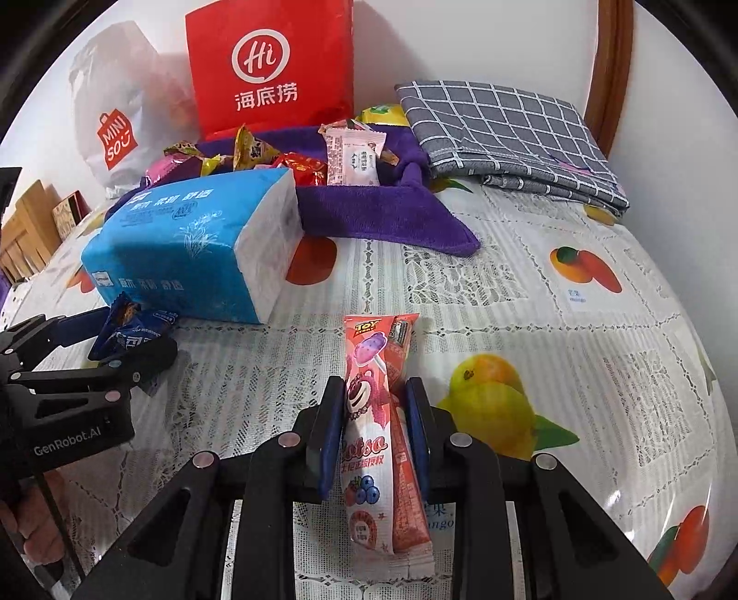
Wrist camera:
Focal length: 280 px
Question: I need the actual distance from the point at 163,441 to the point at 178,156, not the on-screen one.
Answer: Around 25.4cm

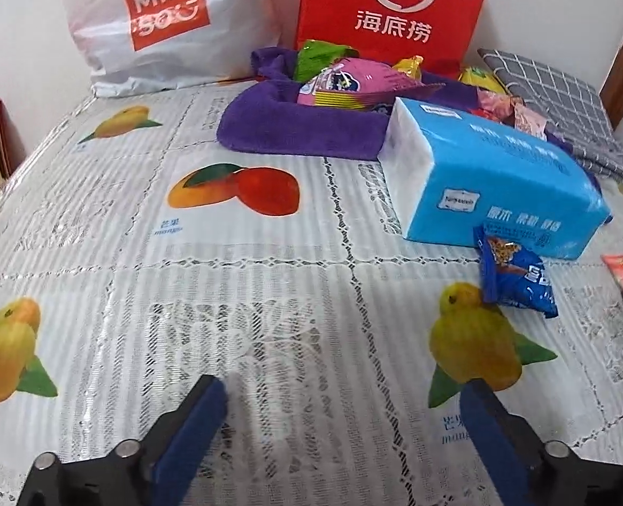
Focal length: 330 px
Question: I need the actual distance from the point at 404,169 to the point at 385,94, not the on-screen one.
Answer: Around 8.0cm

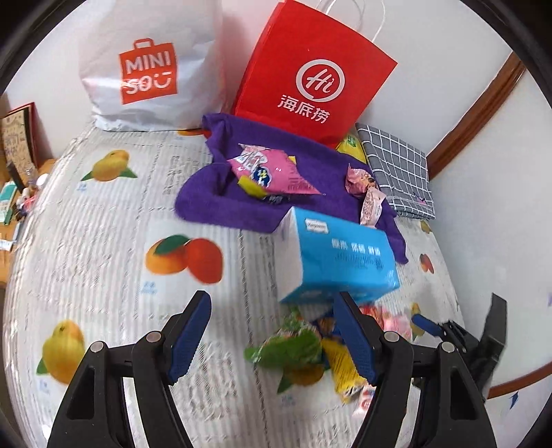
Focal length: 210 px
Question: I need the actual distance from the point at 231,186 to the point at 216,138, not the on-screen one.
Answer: Around 7.9cm

